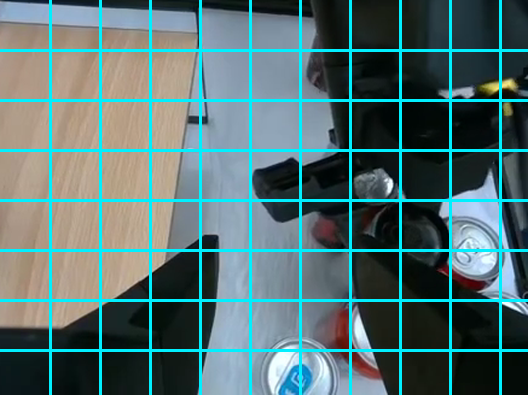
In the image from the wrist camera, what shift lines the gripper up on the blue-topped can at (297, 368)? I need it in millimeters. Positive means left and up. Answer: (-24, -151)
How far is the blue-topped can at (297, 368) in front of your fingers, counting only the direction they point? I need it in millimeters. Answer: 105
